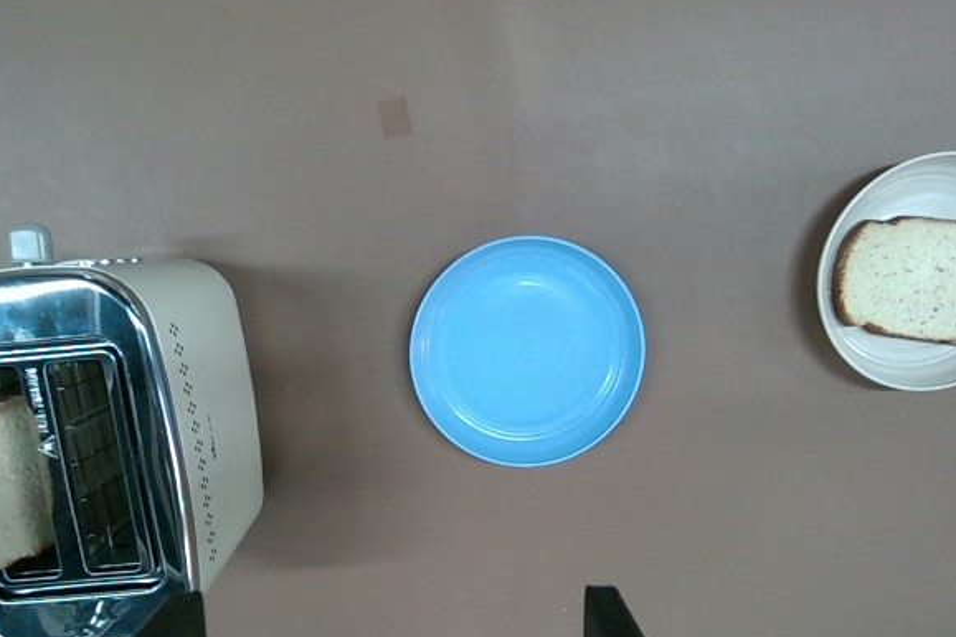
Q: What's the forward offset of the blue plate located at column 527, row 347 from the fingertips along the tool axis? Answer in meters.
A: approx. 0.398 meters
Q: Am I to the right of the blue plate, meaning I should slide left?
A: no
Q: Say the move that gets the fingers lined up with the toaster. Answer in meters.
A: 0.179 meters to the left; 0.047 meters up
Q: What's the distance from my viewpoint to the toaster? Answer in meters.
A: approx. 0.381 meters
